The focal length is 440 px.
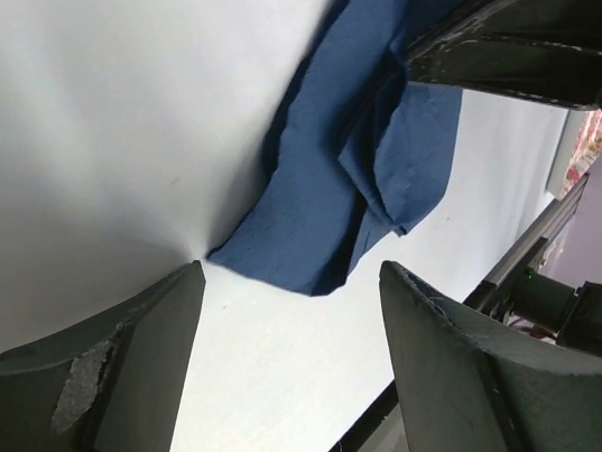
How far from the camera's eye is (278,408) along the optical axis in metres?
0.236

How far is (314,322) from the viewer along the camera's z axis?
0.231 m

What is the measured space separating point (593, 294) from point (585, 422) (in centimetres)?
56.1

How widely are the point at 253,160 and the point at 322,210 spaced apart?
49 mm

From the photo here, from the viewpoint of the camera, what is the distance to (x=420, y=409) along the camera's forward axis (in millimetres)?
103

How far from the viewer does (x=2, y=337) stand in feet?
0.366

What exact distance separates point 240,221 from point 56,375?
0.105 meters

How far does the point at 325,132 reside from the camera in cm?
17.9

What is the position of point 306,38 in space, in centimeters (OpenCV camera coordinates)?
(0.2, -6.7, 15.5)

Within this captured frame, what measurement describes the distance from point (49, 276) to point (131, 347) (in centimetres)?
4.5

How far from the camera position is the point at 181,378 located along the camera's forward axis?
0.127 meters

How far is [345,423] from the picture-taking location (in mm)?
321

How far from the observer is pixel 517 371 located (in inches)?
2.41

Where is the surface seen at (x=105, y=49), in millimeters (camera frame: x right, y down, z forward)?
(-48, -43, 106)

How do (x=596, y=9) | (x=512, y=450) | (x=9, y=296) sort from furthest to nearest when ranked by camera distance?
(x=596, y=9) → (x=9, y=296) → (x=512, y=450)

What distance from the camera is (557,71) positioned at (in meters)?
0.185

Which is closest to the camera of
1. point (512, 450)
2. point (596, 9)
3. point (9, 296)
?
point (512, 450)

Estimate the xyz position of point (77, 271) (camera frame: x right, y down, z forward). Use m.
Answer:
(-0.063, 0.013, 0.121)

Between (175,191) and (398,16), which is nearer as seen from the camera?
(175,191)

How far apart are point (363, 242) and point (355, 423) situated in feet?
0.617

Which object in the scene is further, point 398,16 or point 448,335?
point 398,16

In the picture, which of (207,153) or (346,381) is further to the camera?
(346,381)

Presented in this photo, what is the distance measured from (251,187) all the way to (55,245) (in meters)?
0.069
